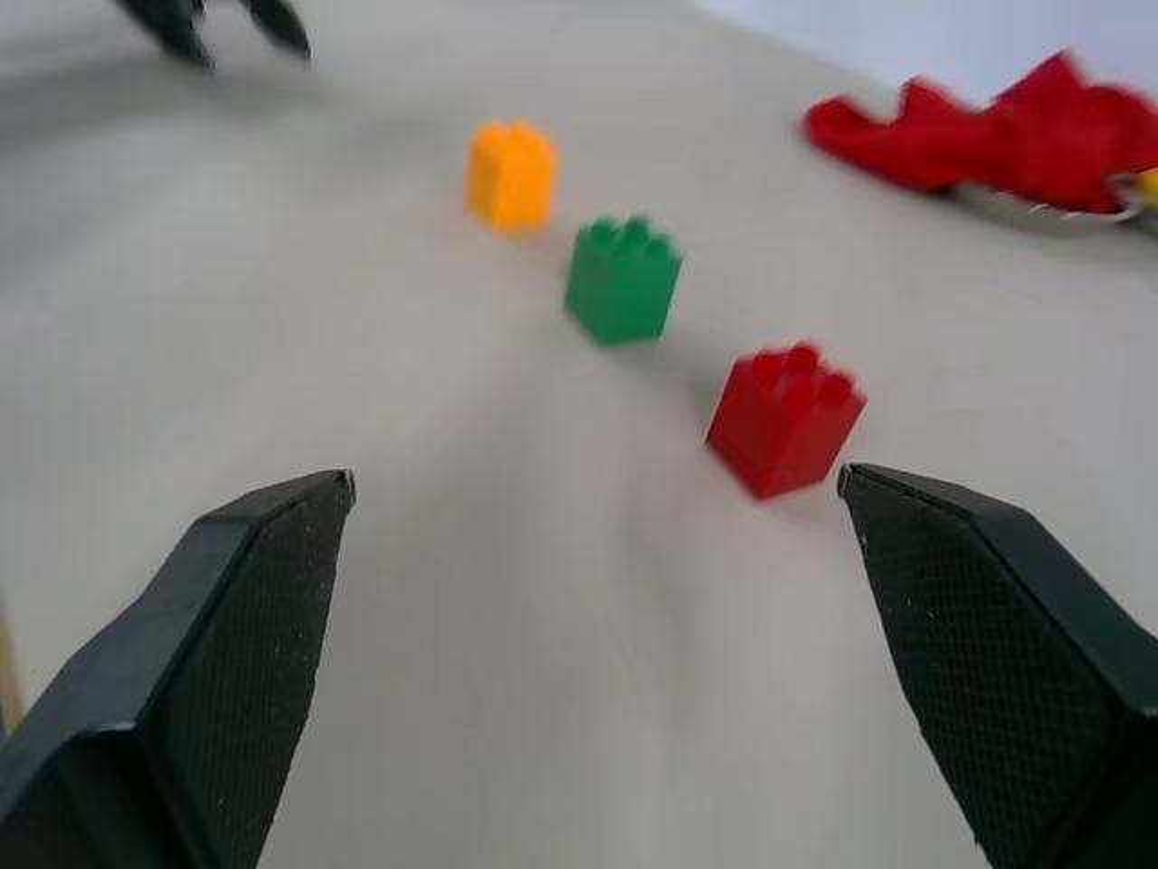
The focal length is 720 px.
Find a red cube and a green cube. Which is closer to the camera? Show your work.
Red cube: at (786, 415), depth: about 20.8 cm
Green cube: at (625, 267), depth: about 25.9 cm
Comparison: 20.8 < 25.9
Closer: red cube
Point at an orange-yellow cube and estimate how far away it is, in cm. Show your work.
Position in the image: (512, 158)
Endpoints: (503, 231), (517, 122)
Size in pixels = sqrt((517 - 503)^2 + (231 - 122)^2) = 110 px
Physical size: about 4.9 cm
Depth = focal length * physical size / size in pixels = 720 * 4.9 / 110 = 32.1 cm
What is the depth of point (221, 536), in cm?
7.1
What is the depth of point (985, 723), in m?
0.069
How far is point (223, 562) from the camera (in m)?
0.067
